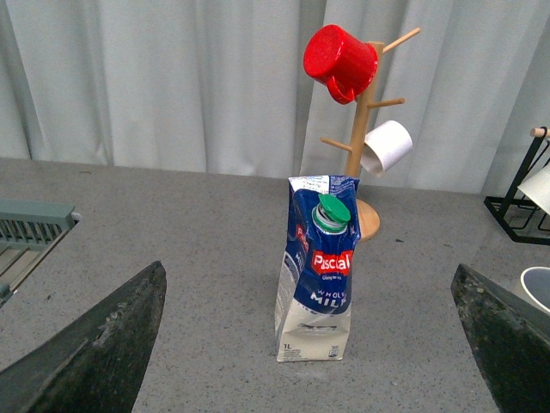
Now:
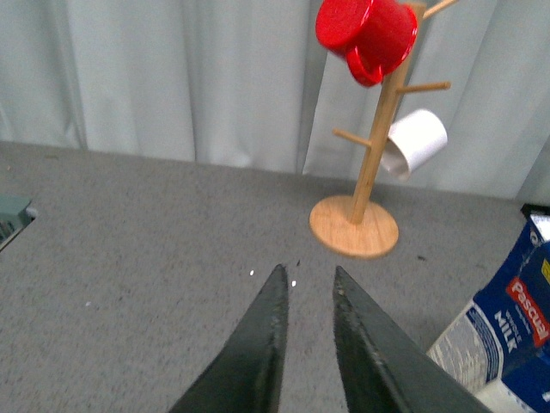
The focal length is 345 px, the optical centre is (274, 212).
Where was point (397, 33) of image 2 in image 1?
[363, 64]
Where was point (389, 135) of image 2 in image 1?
[365, 141]
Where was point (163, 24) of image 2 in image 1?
[181, 60]
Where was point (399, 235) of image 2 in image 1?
[380, 224]
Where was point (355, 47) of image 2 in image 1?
[332, 76]
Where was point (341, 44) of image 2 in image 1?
[322, 74]
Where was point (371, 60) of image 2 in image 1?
[345, 84]
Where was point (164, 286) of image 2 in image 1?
[191, 266]
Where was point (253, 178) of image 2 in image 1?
[257, 184]
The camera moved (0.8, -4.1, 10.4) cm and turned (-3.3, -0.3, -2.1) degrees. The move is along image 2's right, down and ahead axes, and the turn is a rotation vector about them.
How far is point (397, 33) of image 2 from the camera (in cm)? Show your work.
Match in image 1: (363, 64)
Lens distortion: small
Without the rotation = (363, 64) rotated by (3.3, 0.3, 2.1) degrees = (373, 43)
Parallax in x = 373 - 397 = -24 px
Pixels from centre = 373 - 274 = 99 px
Depth = (focal length * move right - pixels from centre * move ahead) / parallax = (345 * 0.8 - 99 * 10.4) / (-24) = (276 - 1029.6) / (-24) = -753.6 / (-24) = 31.4 cm
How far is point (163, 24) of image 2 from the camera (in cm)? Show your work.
Match in image 1: (181, 60)
Lens distortion: small
Without the rotation = (181, 60) rotated by (3.3, 0.3, 2.1) degrees = (187, 32)
Parallax in x = 187 - 163 = 24 px
Pixels from centre = 187 - 274 = -87 px
Depth = (focal length * move right - pixels from centre * move ahead) / parallax = (345 * 0.8 - (-87) * 10.4) / 24 = (276 - (-904.8)) / 24 = 1180.8 / 24 = 49.2 cm
